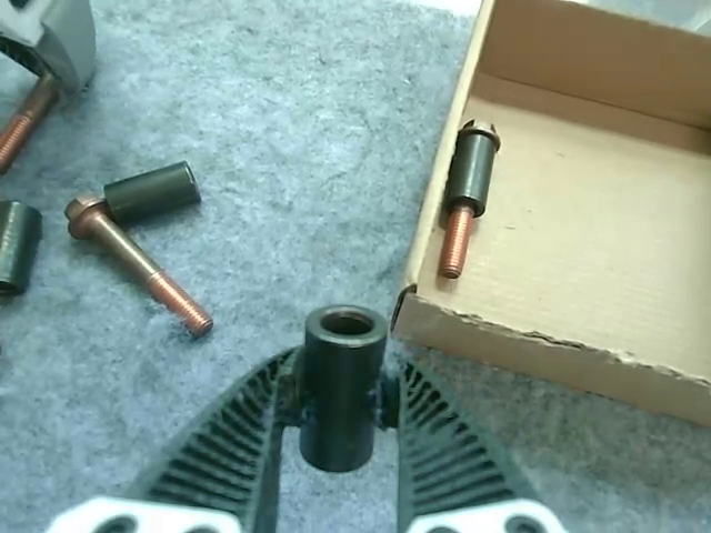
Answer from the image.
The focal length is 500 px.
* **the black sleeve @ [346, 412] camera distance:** 0.116 m
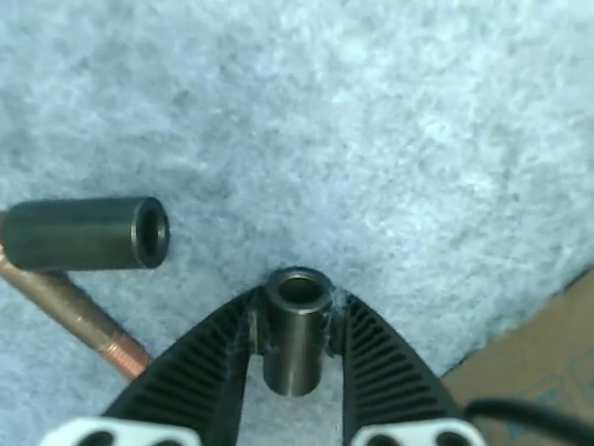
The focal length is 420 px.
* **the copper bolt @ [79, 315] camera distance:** 0.119 m
